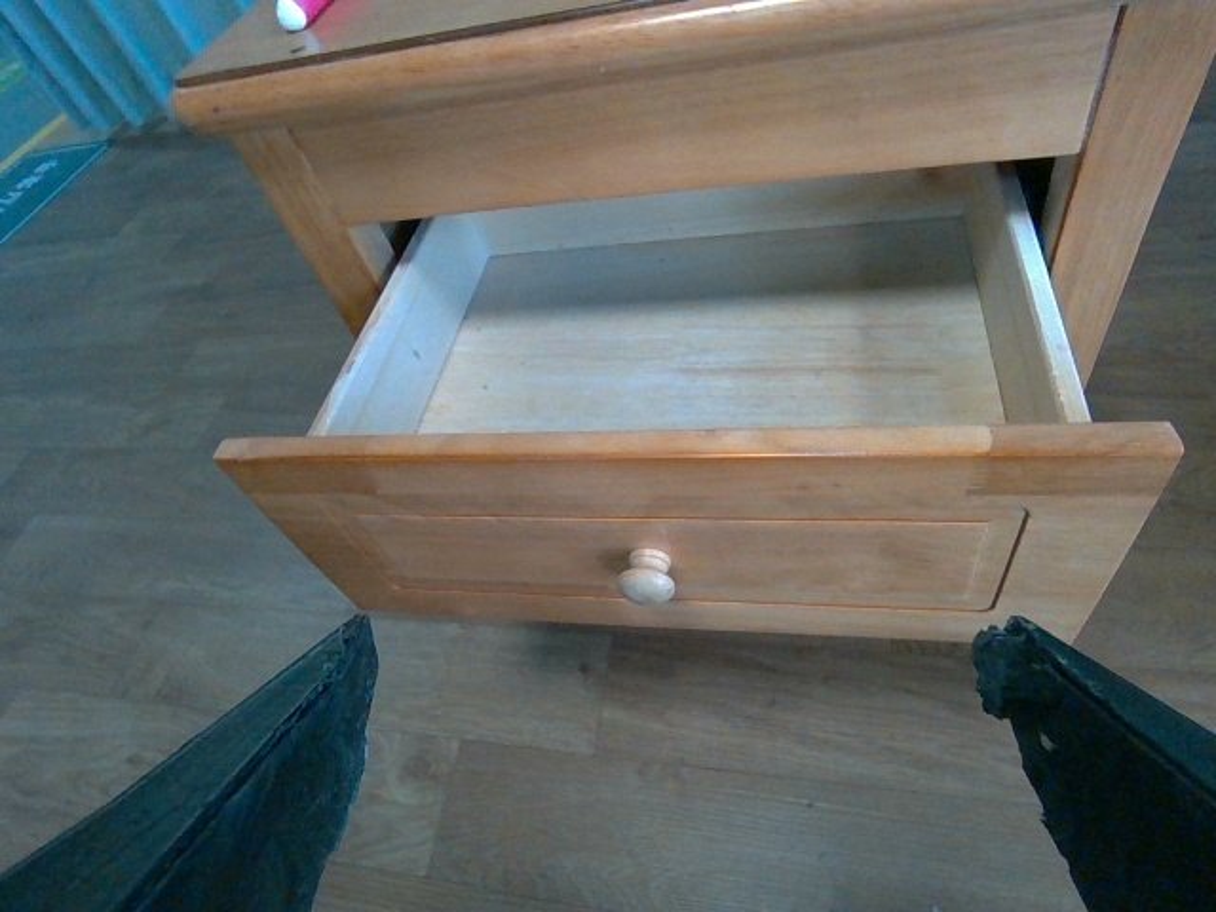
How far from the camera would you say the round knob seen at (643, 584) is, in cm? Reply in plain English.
Seen from the camera, the round knob seen at (643, 584) lies at a depth of 31.9 centimetres.
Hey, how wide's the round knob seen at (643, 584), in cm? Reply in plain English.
A gripper closing on the round knob seen at (643, 584) needs an opening of about 2.1 centimetres.
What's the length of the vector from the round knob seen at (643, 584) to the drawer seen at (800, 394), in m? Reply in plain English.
Straight-line distance, the round knob seen at (643, 584) to the drawer seen at (800, 394): 0.167 metres.
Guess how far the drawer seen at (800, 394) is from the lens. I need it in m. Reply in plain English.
The drawer seen at (800, 394) sits 0.424 metres from the camera.
